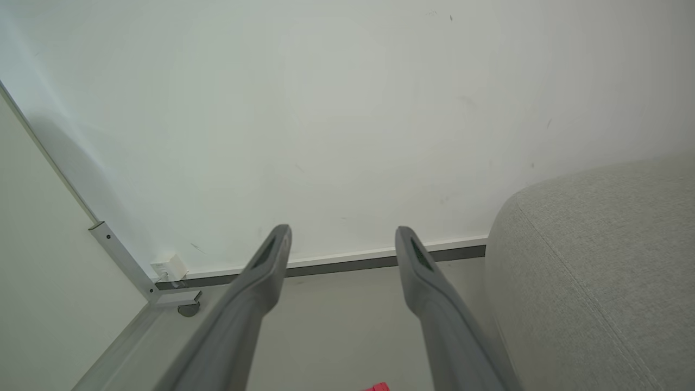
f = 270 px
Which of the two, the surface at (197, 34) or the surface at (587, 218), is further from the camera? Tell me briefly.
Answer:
The surface at (197, 34), I'd say.
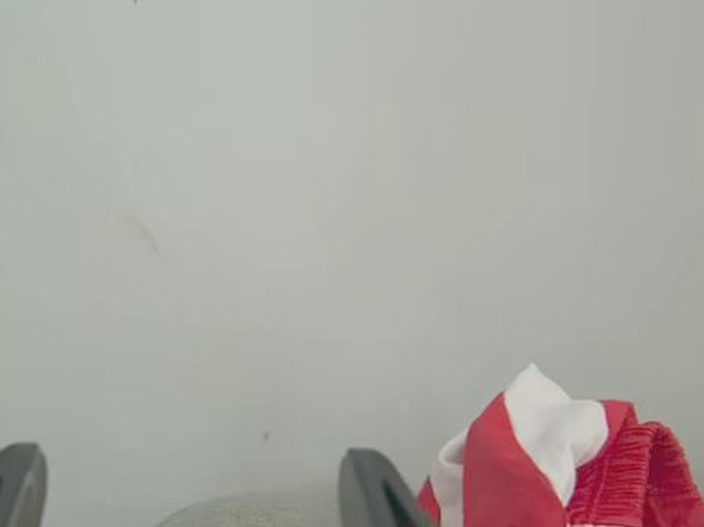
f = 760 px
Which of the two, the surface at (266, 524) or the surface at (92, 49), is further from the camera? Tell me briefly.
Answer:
The surface at (92, 49), I'd say.
